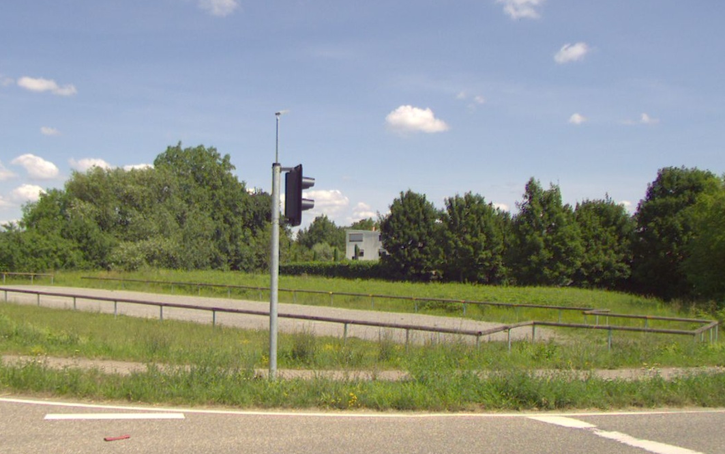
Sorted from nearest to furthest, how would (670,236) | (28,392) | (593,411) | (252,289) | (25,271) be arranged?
1. (28,392)
2. (593,411)
3. (252,289)
4. (670,236)
5. (25,271)

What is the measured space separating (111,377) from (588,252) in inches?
2472

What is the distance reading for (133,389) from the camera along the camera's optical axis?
787cm

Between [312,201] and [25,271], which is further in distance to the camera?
[25,271]

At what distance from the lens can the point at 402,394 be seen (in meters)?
8.38

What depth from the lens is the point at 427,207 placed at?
79.8 metres

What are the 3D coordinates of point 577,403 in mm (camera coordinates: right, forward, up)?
(2705, 9202, -2207)

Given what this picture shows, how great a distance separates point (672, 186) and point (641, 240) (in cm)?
493

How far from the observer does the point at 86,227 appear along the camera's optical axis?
235 feet

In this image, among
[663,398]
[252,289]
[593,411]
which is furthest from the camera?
[252,289]

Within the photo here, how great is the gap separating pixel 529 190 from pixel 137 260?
4074 centimetres

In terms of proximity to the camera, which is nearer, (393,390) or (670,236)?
(393,390)

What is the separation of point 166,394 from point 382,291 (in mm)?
41307

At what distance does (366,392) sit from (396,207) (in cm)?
7219

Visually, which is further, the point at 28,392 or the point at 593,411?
the point at 593,411

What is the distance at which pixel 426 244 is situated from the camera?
78955mm

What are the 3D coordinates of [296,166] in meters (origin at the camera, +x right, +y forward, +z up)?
(-0.91, 9.28, 0.79)

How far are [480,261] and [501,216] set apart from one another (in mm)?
5643

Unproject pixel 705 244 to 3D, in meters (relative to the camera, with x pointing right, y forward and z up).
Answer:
(20.15, 45.18, -1.21)

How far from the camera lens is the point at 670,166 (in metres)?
61.0

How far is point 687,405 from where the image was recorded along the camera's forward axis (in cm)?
979

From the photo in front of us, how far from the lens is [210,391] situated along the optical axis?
801cm

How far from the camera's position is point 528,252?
64.5 metres
